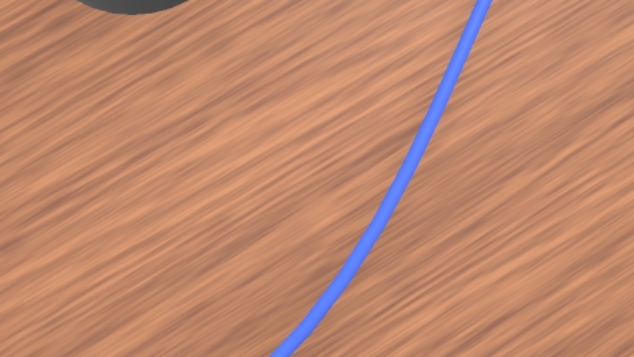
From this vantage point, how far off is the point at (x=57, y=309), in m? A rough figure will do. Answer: Its depth is about 0.15 m.
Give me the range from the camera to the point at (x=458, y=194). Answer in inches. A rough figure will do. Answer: 6 in, roughly.
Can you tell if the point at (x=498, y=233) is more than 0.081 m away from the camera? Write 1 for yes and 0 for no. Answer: 1
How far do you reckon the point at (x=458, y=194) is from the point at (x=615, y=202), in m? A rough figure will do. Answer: Roughly 0.04 m in a straight line.
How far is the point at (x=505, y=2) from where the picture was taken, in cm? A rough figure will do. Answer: Maybe 16 cm.
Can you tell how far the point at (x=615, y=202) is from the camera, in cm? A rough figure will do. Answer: Approximately 16 cm.
